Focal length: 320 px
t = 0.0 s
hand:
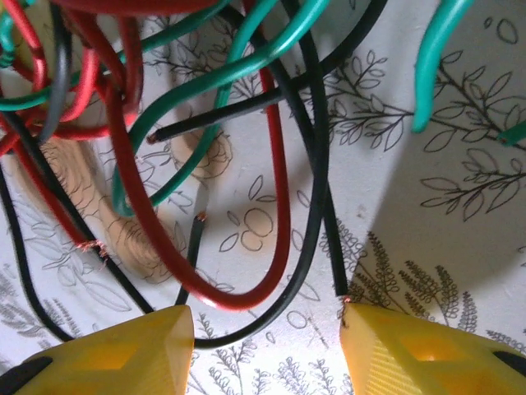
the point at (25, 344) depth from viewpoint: 14.2 cm
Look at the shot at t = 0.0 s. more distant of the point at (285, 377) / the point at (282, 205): the point at (285, 377)
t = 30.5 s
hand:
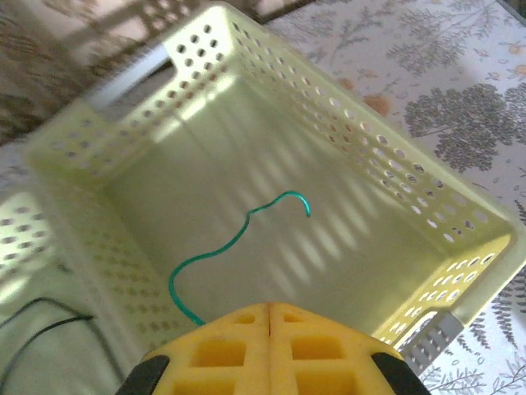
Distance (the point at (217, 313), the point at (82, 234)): 11.7 cm
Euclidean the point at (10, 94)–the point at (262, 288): 33.1 cm
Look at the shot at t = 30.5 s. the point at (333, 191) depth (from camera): 27.9 cm
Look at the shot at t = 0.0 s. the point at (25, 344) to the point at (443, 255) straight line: 17.2 cm
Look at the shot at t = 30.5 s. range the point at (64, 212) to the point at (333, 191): 21.0 cm
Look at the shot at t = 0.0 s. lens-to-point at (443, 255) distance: 7.9 cm
